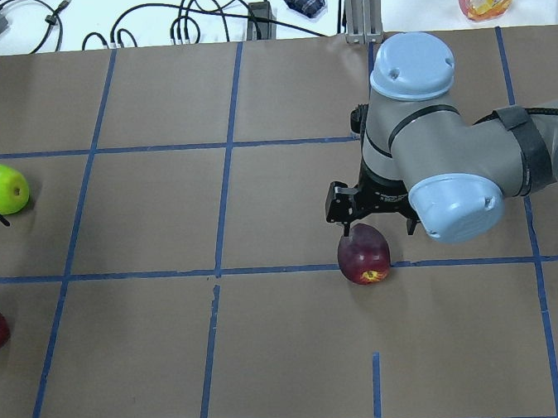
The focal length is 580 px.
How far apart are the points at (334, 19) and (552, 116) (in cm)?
82.8
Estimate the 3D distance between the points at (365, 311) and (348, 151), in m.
0.29
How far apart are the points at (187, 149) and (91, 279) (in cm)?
27.0
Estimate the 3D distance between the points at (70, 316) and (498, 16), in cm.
97.4
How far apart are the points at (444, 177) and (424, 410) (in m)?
0.40
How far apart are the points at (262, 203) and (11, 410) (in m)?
0.47
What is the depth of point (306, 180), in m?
0.95
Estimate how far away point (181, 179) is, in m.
0.97
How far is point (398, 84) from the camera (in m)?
0.53
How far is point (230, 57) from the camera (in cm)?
108.1
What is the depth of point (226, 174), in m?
0.97
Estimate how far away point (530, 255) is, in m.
0.88
